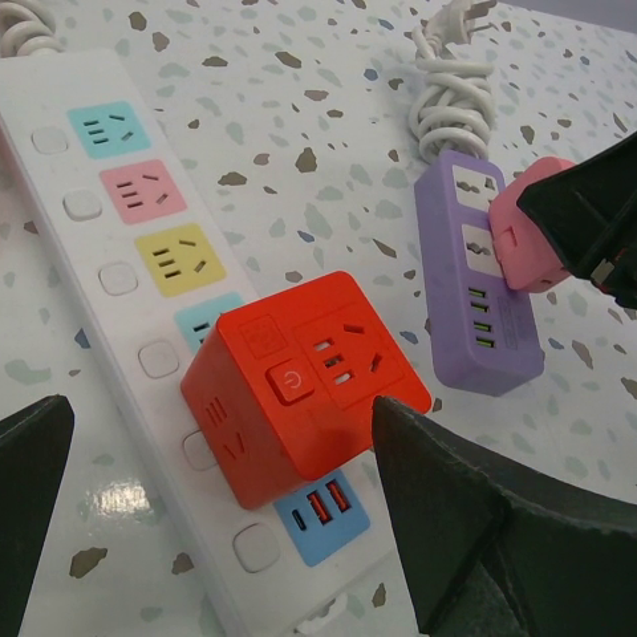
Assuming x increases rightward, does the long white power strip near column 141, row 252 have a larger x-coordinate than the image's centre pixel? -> No.
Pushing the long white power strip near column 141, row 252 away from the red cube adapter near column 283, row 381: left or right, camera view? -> Left.
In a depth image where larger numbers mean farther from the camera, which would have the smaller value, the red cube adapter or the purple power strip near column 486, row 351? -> The red cube adapter.
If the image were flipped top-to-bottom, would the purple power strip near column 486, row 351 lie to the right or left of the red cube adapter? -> Right.
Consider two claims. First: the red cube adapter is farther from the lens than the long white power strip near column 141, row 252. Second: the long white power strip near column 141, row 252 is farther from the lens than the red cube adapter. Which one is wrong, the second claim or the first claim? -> The first claim.
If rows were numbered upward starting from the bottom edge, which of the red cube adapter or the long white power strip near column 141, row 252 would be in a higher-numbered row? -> The long white power strip.
